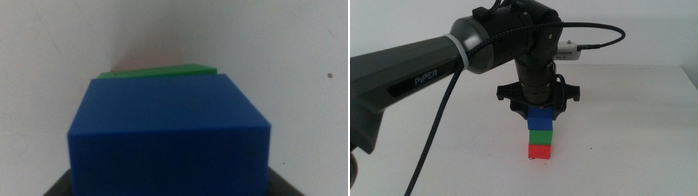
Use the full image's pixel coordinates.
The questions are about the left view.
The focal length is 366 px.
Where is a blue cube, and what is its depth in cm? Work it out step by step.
Pixel: (167, 158)
Edges: (70, 156), (268, 156)
Apparent size = 268 - 70 = 198 px
True size ≈ 5.7 cm
Depth = focal length * true size / apparent size = 366 * 5.7 / 198 = 10.5 cm
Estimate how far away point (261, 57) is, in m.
0.24
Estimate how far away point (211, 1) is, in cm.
23.6
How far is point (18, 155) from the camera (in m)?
0.24
